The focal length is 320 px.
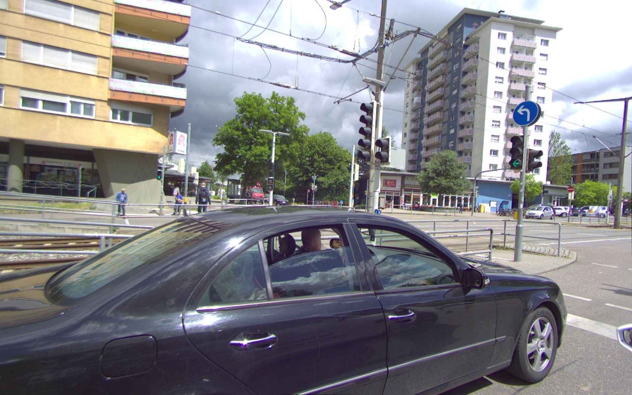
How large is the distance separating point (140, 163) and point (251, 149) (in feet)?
28.5

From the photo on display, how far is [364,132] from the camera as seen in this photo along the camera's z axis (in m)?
7.57

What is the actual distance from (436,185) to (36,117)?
1802 inches

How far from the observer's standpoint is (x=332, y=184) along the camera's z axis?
5970cm

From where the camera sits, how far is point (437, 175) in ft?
158

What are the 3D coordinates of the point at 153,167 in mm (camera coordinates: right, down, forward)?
(-12343, -2311, 24202)

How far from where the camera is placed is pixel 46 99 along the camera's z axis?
67.7ft

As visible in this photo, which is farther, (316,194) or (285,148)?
(316,194)

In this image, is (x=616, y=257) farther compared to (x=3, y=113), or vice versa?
(x=3, y=113)

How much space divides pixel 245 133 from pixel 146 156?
28.8ft

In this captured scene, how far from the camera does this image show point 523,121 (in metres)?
8.12

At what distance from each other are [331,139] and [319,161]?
6.08 m

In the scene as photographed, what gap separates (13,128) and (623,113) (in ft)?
138

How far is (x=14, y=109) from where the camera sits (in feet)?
64.3

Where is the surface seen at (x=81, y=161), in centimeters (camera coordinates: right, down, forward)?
(-1789, -278, 2443)

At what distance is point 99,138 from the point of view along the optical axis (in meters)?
21.6

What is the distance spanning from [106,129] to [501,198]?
6178 cm

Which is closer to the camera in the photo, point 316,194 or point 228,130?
point 228,130

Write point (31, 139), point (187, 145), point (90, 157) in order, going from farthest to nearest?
point (90, 157)
point (31, 139)
point (187, 145)

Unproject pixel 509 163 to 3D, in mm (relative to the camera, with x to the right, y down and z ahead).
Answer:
(4756, -861, 8063)

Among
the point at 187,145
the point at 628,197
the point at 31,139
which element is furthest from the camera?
the point at 628,197

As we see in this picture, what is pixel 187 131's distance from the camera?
46.0ft

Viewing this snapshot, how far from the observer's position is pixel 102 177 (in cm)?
2317
